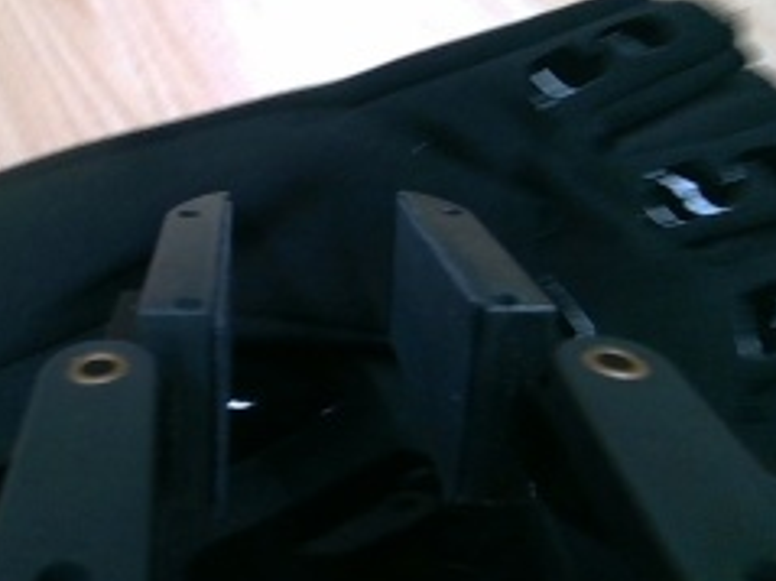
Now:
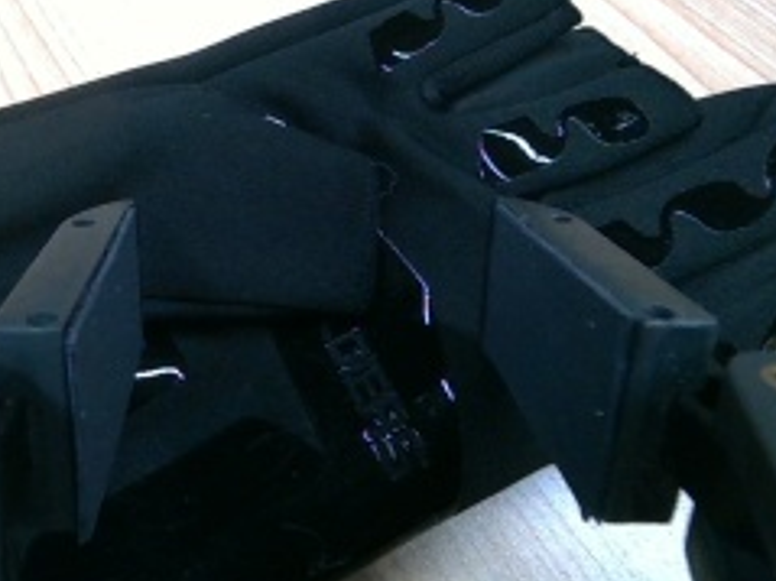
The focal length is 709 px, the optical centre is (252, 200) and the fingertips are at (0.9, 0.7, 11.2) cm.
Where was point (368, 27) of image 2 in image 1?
[528, 59]
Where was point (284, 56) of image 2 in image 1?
[442, 85]
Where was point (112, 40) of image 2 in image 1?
[260, 62]
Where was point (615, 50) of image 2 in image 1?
out of view
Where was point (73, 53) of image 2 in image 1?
[222, 73]
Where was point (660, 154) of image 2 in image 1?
out of view
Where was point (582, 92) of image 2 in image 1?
[752, 137]
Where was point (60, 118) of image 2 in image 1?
[218, 138]
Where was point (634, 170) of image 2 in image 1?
out of view
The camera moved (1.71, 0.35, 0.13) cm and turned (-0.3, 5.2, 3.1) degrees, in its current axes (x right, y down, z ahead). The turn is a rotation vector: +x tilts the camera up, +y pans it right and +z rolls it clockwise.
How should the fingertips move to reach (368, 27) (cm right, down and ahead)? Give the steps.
Match in image 1: (528, 59)
Lens distortion: small
Without the rotation = (528, 59) rotated by (0.3, -5.2, -3.1) degrees = (449, 47)
Shift in x = 449 − 368 = 81 px
Pixels from centre = 449 − 252 = 197 px
Depth = (focal length × move right − pixels from centre × move ahead) ÷ shift = (709 × 1.71 − 197 × 0.13) ÷ 81 = (1212.39 − 25.61) ÷ 81 = 1186.78 ÷ 81 = 14.7 cm
Right of the camera = (x − centre x) × depth ÷ focal length = (368 − 252) × 14.7 ÷ 709 = 2.4 cm
Down from the camera = (y − centre y) × depth ÷ focal length = (27 − 200) × 14.7 ÷ 709 = -3.6 cm
From the fingertips = (right, down, depth) − fingertips = (2.4, -3.6, 14.7) − (0.9, 0.7, 11.2) = (1.5, -4.3, 3.5) cm
Is that point where the fingertips would close? no
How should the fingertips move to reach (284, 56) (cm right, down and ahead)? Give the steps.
Match in image 1: (442, 85)
Lens distortion: small
Without the rotation = (442, 85) rotated by (0.3, -5.2, -3.1) degrees = (368, 75)
Shift in x = 368 − 284 = 84 px
Pixels from centre = 368 − 252 = 116 px
Depth = (focal length × move right − pixels from centre × move ahead) ÷ shift = (709 × 1.71 − 116 × 0.13) ÷ 84 = (1212.39 − 15.08) ÷ 84 = 1197.31 ÷ 84 = 14.3 cm
Right of the camera = (x − centre x) × depth ÷ focal length = (284 − 252) × 14.3 ÷ 709 = 0.6 cm
Down from the camera = (y − centre y) × depth ÷ focal length = (56 − 200) × 14.3 ÷ 709 = -2.9 cm
From the fingertips = (right, down, depth) − fingertips = (0.6, -2.9, 14.3) − (0.9, 0.7, 11.2) = (-0.3, -3.6, 3.1) cm
Is that point where the fingertips would close? no
